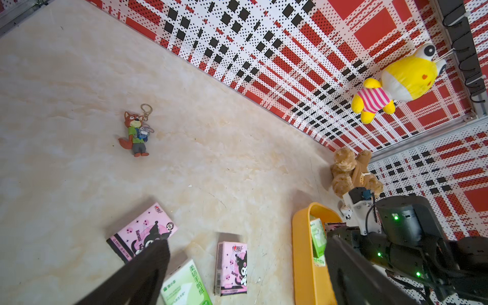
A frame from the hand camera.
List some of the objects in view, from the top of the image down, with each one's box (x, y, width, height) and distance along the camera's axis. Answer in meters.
1. yellow plush toy: [352, 43, 95, 81], 0.429 m
2. fox keychain: [118, 104, 36, 53], 0.300 m
3. brown plush toy: [331, 147, 52, 51], 0.644 m
4. yellow plastic bin: [292, 202, 50, 103], 0.341 m
5. pink tissue pack: [106, 203, 72, 60], 0.249 m
6. green tissue pack: [310, 218, 17, 49], 0.419 m
7. pink tissue pack: [215, 242, 32, 54], 0.295 m
8. green tissue pack: [161, 259, 51, 46], 0.248 m

